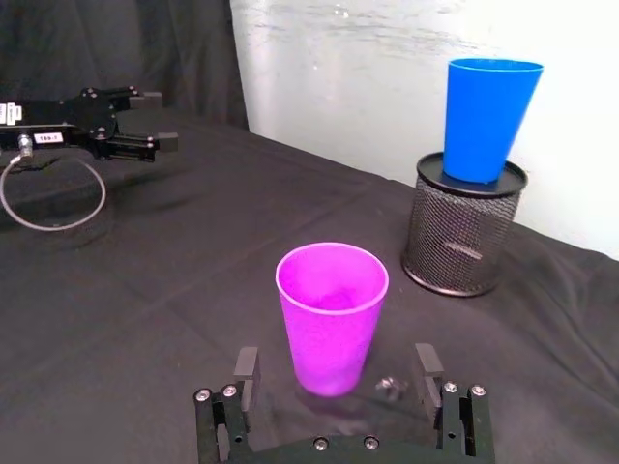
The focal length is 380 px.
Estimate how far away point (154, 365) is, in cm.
25.7
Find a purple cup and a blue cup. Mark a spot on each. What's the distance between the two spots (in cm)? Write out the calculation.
Purple cup: pixel (332, 284), depth ≈ 25.2 cm
Blue cup: pixel (488, 91), depth ≈ 24.9 cm
Gap across the image ≈ 16.4 cm
Depth gap = 25.2 - 24.9 = 0.3 cm
Straight-line distance = √(gap across the image² + depth gap²) = √(16.4² + 0.3²) = 16.4 cm
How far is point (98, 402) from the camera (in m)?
0.233
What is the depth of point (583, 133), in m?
0.583
